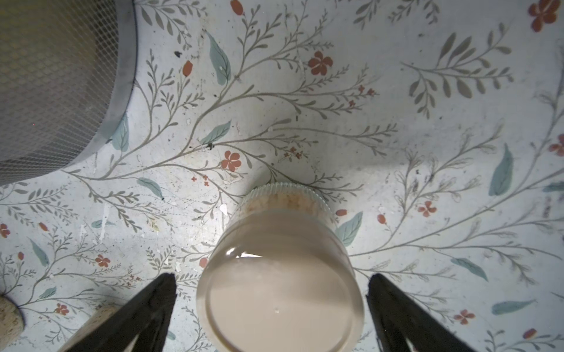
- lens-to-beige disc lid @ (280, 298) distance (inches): 3.5
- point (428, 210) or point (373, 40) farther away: point (428, 210)
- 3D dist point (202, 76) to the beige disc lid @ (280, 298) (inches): 5.5
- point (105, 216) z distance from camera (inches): 7.0
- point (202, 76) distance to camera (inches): 5.5
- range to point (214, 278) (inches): 3.5
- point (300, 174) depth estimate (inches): 6.0
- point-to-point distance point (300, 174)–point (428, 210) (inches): 4.0
